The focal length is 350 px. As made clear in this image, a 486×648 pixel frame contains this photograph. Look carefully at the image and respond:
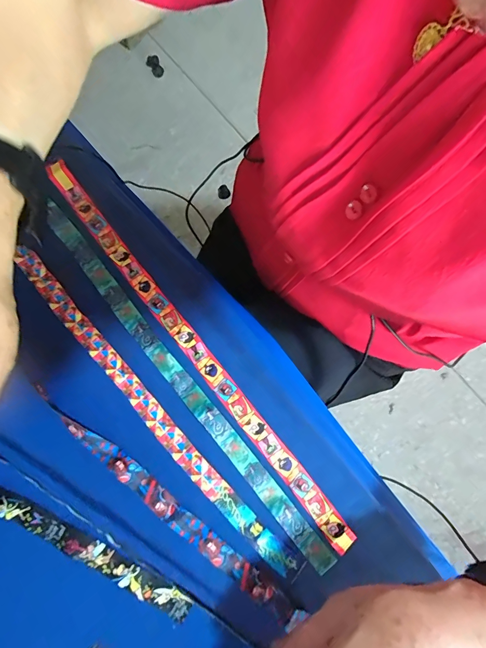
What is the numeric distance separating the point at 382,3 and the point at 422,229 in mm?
112

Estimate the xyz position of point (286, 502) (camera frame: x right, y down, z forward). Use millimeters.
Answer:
(39, 158, 307)

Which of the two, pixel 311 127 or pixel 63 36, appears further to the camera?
pixel 63 36

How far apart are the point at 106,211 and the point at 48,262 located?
0.09m

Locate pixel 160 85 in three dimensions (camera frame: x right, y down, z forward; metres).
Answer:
(-0.273, -0.786, 1.142)

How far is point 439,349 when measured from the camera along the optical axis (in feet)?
1.28

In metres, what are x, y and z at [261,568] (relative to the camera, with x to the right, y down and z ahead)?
(0.016, 0.208, 0.295)

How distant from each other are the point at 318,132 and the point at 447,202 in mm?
87

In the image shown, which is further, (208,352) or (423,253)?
(208,352)

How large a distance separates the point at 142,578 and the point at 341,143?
364mm

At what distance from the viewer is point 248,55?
3.520 ft

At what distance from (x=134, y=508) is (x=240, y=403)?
0.448 ft

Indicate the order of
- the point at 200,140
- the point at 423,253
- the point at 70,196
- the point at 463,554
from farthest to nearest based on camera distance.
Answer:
the point at 200,140, the point at 463,554, the point at 70,196, the point at 423,253

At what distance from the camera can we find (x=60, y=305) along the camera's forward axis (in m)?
0.34

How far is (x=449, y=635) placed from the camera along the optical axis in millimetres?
189

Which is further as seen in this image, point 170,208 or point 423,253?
point 170,208

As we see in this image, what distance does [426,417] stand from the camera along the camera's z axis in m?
1.04

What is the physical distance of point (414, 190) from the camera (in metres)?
0.20

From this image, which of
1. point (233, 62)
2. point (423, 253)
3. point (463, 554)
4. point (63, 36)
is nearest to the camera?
point (423, 253)

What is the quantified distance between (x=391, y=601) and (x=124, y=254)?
351 mm

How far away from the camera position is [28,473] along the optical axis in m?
0.30

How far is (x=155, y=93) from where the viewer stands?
115.1 cm

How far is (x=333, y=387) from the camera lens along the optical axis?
0.43 meters
